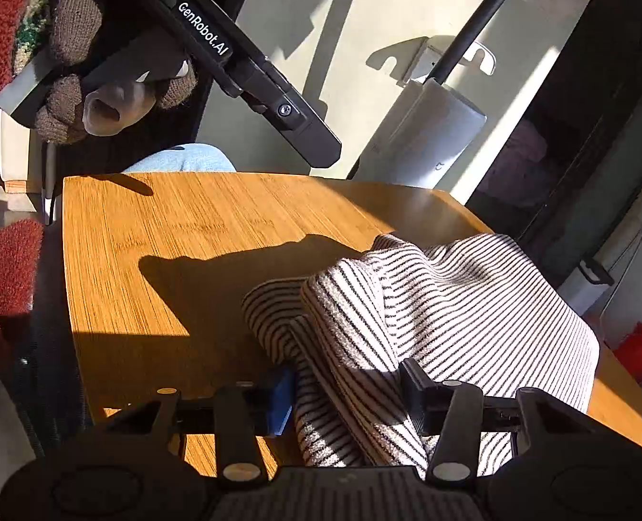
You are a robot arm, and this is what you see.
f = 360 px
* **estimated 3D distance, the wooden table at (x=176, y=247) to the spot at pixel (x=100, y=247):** 5.3 cm
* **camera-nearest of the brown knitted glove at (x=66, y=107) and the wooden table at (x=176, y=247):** the brown knitted glove
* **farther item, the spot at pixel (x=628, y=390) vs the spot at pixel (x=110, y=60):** the spot at pixel (x=628, y=390)
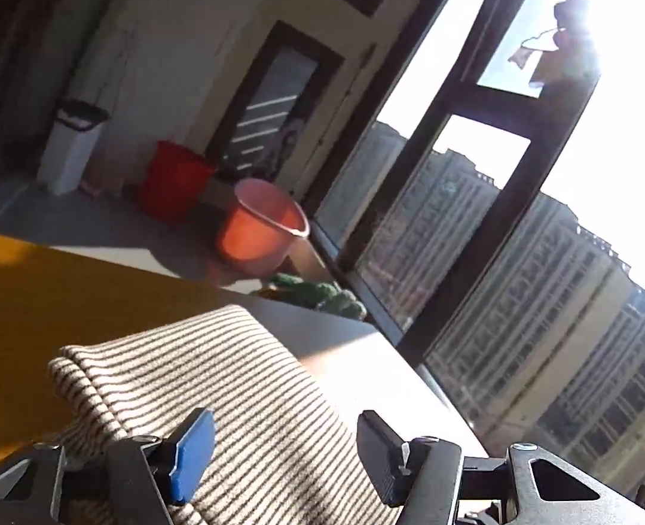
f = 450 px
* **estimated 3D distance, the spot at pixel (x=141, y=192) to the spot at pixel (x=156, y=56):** 70.2 cm
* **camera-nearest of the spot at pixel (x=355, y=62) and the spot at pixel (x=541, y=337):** the spot at pixel (x=541, y=337)
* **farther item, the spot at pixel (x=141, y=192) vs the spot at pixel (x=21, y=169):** the spot at pixel (x=141, y=192)
